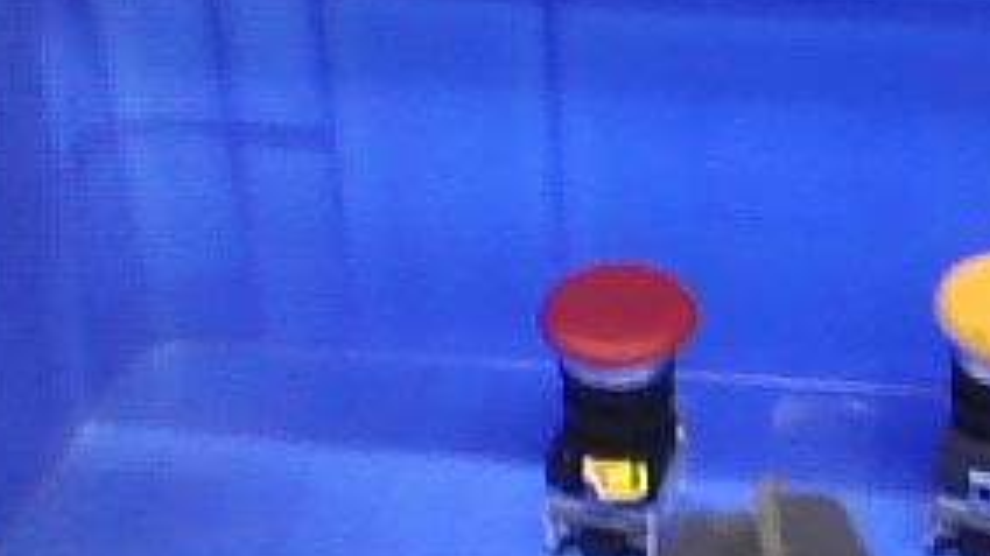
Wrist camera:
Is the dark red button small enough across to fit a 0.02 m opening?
no
